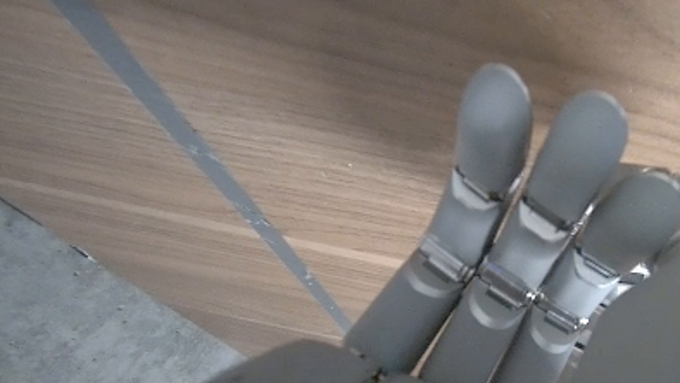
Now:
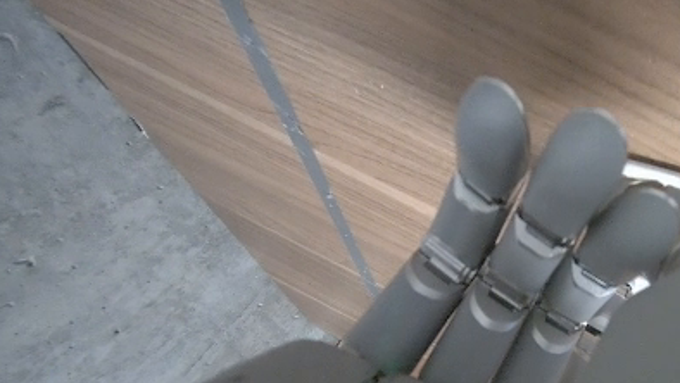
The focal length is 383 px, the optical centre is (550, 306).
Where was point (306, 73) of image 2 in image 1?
[264, 168]
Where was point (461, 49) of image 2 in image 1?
[431, 115]
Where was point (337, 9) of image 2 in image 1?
[289, 102]
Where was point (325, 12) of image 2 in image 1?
[276, 108]
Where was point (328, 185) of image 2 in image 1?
[305, 266]
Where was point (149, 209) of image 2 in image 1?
[114, 333]
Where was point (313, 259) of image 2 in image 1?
[298, 336]
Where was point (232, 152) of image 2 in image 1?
[193, 257]
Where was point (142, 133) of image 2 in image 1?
[88, 259]
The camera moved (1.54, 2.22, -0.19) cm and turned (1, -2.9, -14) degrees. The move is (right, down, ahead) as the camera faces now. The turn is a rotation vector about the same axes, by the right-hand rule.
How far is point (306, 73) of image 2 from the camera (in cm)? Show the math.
Match in image 1: (264, 168)
Lens distortion: small, but non-square pixels can throw off triangulation
Estimated depth ≈ 21.3 cm
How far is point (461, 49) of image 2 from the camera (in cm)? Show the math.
Match in image 1: (431, 115)
Lens distortion: small, but non-square pixels can throw off triangulation
Estimated depth ≈ 16.3 cm
